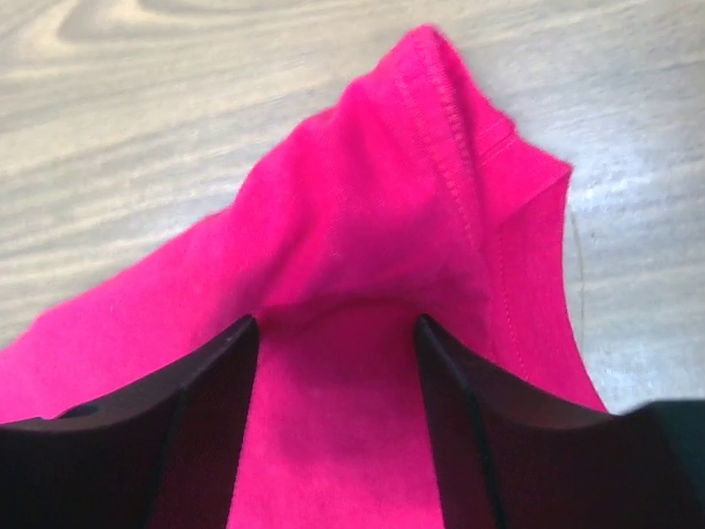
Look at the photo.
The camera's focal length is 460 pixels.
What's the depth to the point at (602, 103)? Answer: 13.2 centimeters
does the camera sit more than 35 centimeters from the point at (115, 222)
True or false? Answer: False
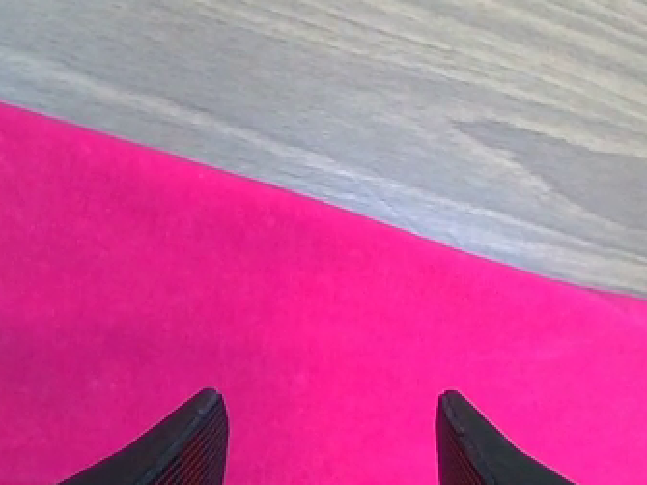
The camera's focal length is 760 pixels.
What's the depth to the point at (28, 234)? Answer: 22.2 centimeters
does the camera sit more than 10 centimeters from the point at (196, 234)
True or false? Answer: True
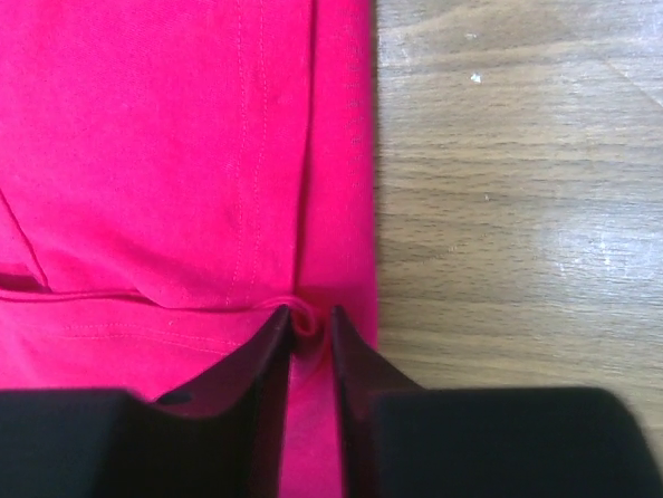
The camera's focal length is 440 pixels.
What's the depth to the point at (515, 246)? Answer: 13.7 centimeters
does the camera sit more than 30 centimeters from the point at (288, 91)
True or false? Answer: False
